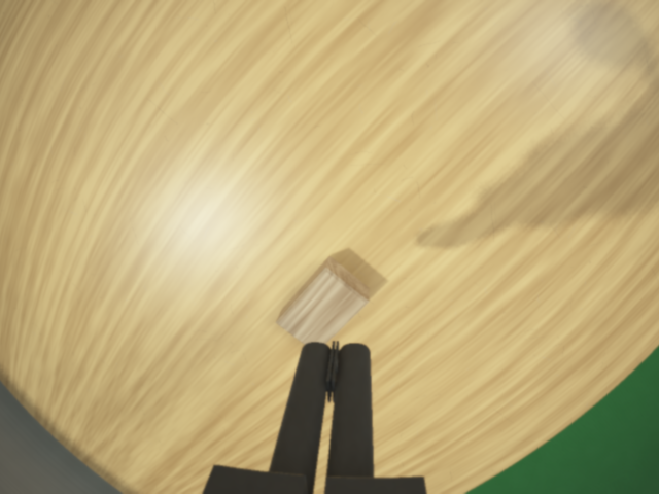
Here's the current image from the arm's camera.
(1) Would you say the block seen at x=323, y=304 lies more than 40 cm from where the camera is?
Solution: no
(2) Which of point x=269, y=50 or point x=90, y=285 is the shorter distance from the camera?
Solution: point x=269, y=50
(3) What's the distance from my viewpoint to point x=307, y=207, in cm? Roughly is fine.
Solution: 21
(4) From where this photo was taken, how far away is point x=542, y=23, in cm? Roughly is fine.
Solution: 16
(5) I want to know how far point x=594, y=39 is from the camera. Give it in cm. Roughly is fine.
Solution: 16
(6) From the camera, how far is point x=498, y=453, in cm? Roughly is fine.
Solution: 26
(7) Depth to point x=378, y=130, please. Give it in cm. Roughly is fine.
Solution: 19
